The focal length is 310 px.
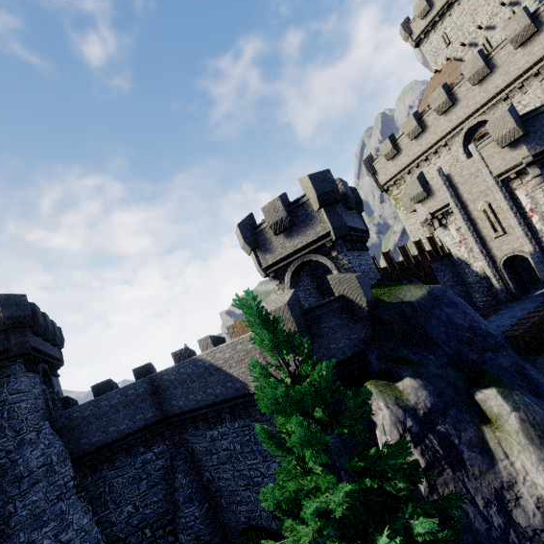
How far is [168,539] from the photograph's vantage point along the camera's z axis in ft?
54.9

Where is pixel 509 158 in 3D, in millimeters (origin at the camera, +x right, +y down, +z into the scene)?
(15403, -7294, 20109)

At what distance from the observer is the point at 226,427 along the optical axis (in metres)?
16.0

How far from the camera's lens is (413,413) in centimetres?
1097

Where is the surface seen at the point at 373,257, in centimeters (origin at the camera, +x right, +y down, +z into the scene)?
(790, -108, 2386)

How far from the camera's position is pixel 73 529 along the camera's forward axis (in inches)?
545

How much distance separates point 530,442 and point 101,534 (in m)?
18.9

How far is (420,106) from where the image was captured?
38.2 metres

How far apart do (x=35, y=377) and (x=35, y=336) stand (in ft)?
7.92

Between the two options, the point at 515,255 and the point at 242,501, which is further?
the point at 515,255

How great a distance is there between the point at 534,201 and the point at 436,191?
6305 millimetres

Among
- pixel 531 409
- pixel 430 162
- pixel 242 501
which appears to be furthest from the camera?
pixel 430 162

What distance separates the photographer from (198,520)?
52.8ft

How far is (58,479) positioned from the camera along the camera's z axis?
47.4 ft

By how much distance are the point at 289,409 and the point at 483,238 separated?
22.4 meters

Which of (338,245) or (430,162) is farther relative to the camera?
(430,162)

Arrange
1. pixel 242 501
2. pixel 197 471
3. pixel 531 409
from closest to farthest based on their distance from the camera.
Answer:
pixel 531 409 → pixel 242 501 → pixel 197 471

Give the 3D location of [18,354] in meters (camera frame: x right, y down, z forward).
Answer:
(-12.75, 4.18, 15.32)

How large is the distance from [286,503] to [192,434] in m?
12.2

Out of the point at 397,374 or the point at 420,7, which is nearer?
the point at 397,374

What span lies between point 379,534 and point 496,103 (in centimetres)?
2913

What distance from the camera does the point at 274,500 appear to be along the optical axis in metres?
7.08

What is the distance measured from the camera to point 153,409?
17.8 meters
